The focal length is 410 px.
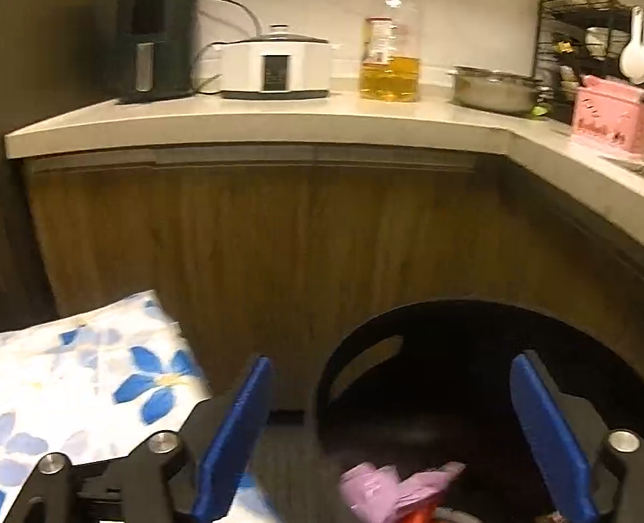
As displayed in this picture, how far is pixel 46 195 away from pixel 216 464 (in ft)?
2.830

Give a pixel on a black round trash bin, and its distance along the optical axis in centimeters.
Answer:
(626, 397), 22.2 centimeters

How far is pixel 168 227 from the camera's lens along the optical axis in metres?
0.747

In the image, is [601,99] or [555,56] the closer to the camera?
[601,99]

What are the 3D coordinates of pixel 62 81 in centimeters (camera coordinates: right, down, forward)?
(-66.4, -43.0, 79.5)

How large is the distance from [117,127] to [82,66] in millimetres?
463

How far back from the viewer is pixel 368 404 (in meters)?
0.314

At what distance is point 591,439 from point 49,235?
37.35 inches

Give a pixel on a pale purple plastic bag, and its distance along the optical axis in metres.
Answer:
(387, 488), 0.305 metres

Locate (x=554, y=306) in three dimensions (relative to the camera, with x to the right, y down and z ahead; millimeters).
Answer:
(350, 70, 549)

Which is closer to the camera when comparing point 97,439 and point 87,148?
point 97,439

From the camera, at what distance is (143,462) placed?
69 millimetres

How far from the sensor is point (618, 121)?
21.84 inches

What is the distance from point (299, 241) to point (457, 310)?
0.490 m

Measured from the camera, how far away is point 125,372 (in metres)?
0.344

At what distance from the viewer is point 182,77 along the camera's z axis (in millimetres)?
942

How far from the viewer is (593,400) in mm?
253

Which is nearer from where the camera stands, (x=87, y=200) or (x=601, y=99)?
(x=601, y=99)

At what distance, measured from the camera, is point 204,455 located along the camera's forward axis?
7.4 centimetres
